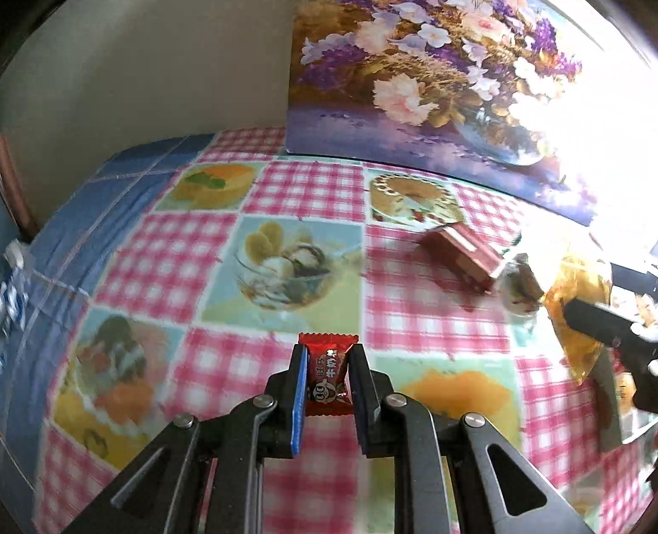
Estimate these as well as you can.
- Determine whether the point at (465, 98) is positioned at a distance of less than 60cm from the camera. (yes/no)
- yes
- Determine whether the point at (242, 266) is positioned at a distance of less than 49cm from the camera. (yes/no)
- yes
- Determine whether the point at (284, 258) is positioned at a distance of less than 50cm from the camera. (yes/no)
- yes
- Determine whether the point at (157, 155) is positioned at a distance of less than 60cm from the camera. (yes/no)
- yes
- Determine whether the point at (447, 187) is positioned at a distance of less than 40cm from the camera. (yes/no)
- yes
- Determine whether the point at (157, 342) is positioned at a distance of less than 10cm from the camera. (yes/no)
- no
